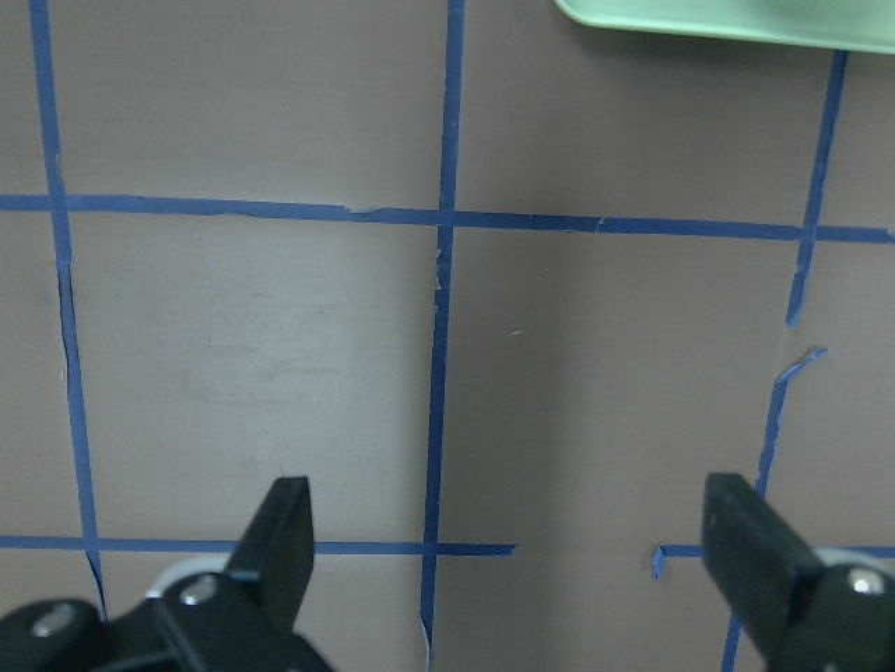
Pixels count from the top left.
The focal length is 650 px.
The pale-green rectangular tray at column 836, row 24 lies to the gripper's right.
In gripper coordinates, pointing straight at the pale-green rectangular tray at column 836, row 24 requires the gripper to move up.
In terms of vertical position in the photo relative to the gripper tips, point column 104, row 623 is further down.
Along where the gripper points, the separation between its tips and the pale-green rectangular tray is 28.3cm.
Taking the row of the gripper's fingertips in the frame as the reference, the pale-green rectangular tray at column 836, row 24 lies above it.
